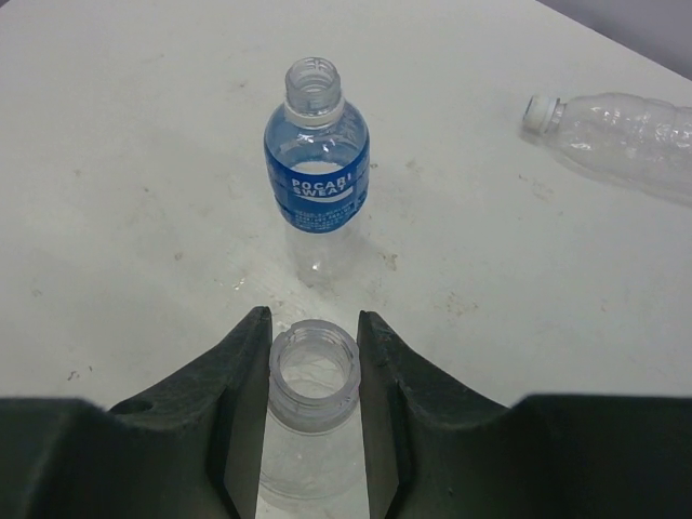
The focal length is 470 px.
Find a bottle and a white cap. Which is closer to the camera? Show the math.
Bottle: pixel (315, 137), depth ≈ 24.7 cm
White cap: pixel (541, 107), depth ≈ 42.3 cm
Comparison: 24.7 < 42.3
Answer: bottle
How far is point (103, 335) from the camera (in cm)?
39.5
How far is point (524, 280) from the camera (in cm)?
40.8
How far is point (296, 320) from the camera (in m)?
0.40
